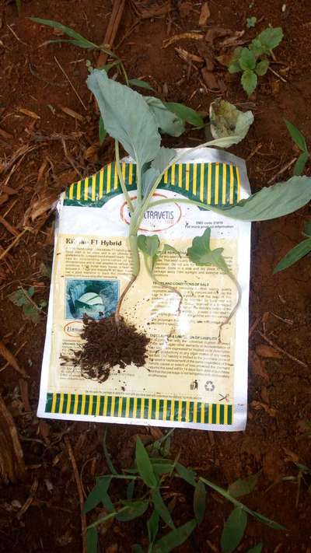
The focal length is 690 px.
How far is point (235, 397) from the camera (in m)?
0.467
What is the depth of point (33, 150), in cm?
49.3
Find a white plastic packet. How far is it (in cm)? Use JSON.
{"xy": [175, 339], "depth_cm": 47.3}
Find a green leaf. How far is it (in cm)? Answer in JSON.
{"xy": [126, 117], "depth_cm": 44.9}
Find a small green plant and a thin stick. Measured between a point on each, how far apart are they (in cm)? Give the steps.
Small green plant: pixel (255, 57), depth ≈ 47.8 cm
Thin stick: pixel (70, 83), depth ≈ 49.7 cm
Gap in the image plane ≈ 13.1 cm
Depth gap = 49.7 - 47.8 = 1.9 cm
Straight-line distance = √(gap in the image plane² + depth gap²) = √(13.1² + 1.9²) = 13.2 cm
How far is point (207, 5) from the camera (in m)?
0.492
